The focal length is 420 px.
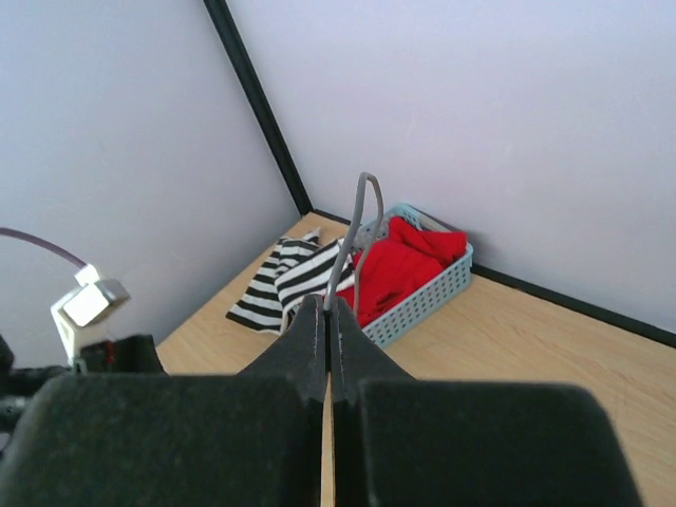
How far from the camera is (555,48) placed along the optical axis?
1.461ft

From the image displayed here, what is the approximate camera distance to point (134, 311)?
34.12 inches

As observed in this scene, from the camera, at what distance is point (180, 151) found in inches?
33.40

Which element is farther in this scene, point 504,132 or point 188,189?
point 188,189

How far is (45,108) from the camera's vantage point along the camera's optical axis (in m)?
0.674

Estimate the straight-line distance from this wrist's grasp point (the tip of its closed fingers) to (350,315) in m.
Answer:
0.031

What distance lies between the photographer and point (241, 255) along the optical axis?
3.343ft

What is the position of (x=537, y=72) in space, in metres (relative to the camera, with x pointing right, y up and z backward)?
(0.228, 0.212, -0.475)

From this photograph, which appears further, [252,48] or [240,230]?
[240,230]

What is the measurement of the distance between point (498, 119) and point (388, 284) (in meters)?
0.314

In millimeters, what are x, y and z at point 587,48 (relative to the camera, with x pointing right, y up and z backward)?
(256, 215, -424)

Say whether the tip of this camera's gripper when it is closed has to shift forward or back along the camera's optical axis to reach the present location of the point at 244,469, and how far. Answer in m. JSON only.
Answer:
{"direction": "back", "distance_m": 0.113}

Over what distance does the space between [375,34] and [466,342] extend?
486mm

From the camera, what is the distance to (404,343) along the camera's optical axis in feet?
2.262

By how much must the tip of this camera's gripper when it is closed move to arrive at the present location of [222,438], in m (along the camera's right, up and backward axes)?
(-0.004, 0.003, 0.114)

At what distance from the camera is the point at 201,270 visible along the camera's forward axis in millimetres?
952

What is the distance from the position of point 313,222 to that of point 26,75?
60.9 cm

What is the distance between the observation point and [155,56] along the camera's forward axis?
2.523 ft

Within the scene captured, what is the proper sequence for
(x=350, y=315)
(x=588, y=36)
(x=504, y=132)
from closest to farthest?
(x=350, y=315) → (x=588, y=36) → (x=504, y=132)

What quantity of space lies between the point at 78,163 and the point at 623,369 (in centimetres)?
91.8

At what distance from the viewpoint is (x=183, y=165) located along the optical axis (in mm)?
860

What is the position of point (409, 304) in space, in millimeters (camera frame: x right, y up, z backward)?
(109, -77, -658)

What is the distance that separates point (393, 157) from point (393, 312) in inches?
11.21

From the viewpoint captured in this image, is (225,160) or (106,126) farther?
(225,160)

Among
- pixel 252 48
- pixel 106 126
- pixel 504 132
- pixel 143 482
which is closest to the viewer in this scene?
pixel 143 482

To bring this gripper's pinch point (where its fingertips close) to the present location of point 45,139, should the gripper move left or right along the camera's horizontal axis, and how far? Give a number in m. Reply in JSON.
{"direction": "left", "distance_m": 0.486}

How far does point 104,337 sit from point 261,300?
474mm
